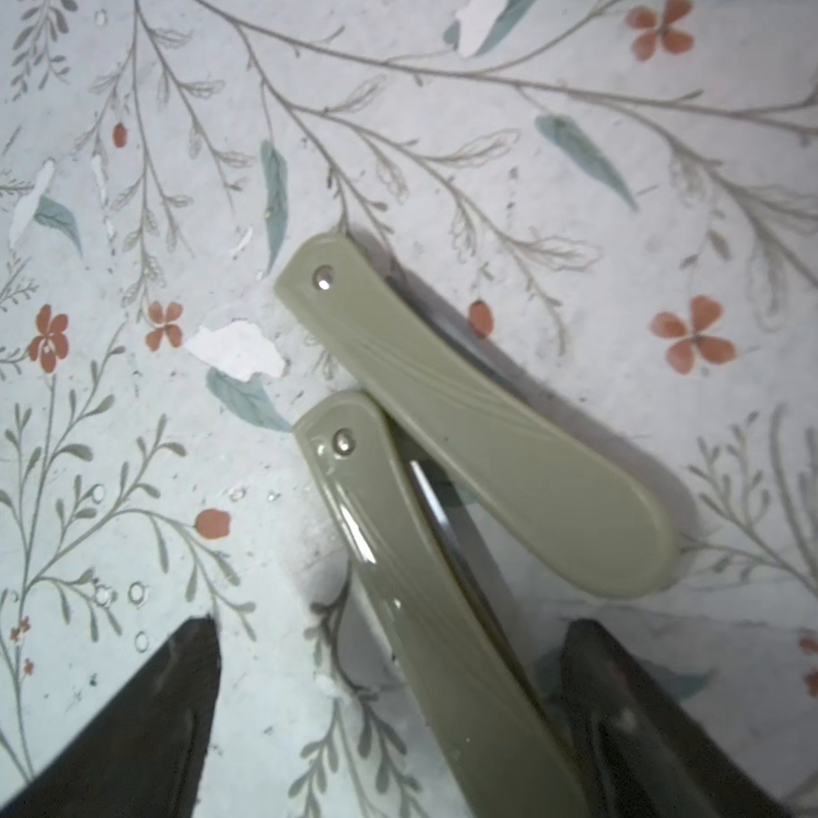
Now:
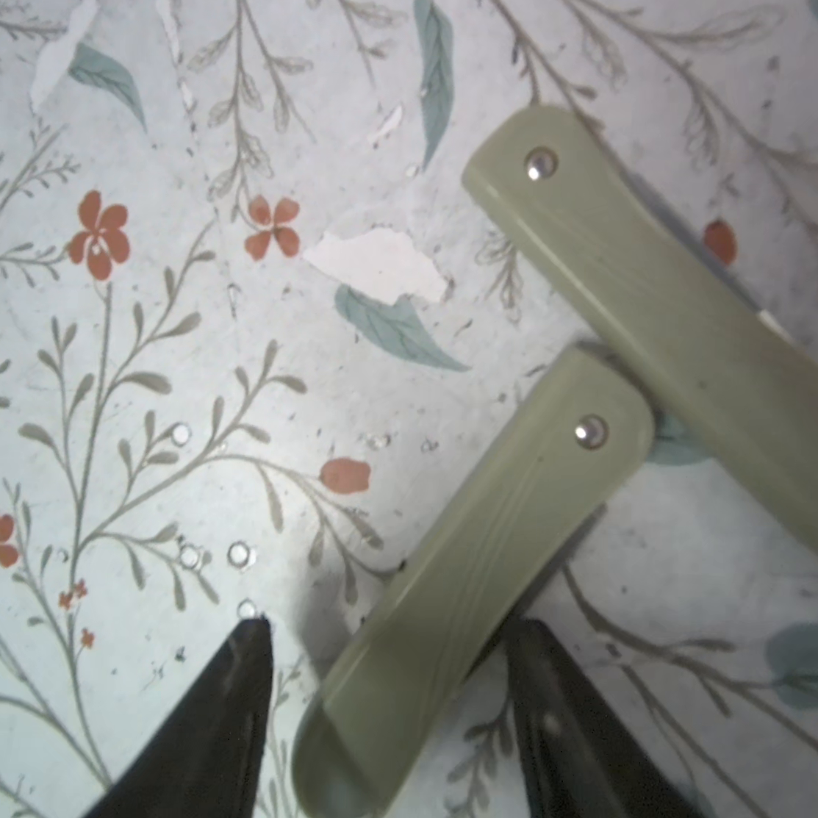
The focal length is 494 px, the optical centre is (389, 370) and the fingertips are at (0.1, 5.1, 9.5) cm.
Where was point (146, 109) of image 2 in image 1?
[83, 240]
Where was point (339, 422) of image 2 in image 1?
[208, 479]
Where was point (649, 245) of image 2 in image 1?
[403, 332]
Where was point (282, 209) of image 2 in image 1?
[171, 311]
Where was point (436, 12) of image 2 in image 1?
[276, 154]
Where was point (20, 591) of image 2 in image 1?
out of view
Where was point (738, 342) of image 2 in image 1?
[470, 404]
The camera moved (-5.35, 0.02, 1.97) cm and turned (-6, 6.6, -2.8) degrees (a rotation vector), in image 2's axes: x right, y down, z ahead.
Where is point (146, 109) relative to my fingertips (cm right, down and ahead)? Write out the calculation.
In image 1: (83, 240)
Lens distortion: small
With the camera's turn undone = (83, 240) rotated by (6, -6.6, 2.8) degrees = (-7, 150)
Shift in x = -7 - 146 = -153 px
Pixels from centre = -7 - 389 = -396 px
Depth = (focal length * move right - pixels from centre * move ahead) / shift = (494 * (-5.35) - (-396) * 1.97) / (-153) = (-2642.9 - (-780.12)) / (-153) = -1862.78 / (-153) = 12.2 cm
Right of the camera ~ -6.0 cm
Down from the camera ~ -6.0 cm
From the fingertips = (right, down, depth) - fingertips = (-6.0, -6.0, 12.2) - (0.1, 5.1, 9.5) = (-6.1, -11.1, 2.7) cm
Between the fingers? no
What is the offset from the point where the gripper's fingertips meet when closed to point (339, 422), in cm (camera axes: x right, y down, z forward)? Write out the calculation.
In image 1: (208, 479)
Lens distortion: small
With the camera's turn undone = (208, 479) rotated by (6, -6.6, 2.8) degrees = (140, 419)
Shift in x = 140 - 339 = -199 px
Pixels from centre = 140 - 389 = -249 px
Depth = (focal length * move right - pixels from centre * move ahead) / shift = (494 * (-5.35) - (-249) * 1.97) / (-199) = (-2642.9 - (-490.53)) / (-199) = -2152.37 / (-199) = 10.8 cm
Right of the camera = (x - centre x) * depth / focal length = (339 - 389) * 10.8 / 494 = -1.1 cm
Down from the camera = (y - centre y) * depth / focal length = (422 - 370) * 10.8 / 494 = 1.1 cm
From the fingertips = (right, down, depth) - fingertips = (-1.1, 1.1, 10.8) - (0.1, 5.1, 9.5) = (-1.2, -4.0, 1.3) cm
Between the fingers? no
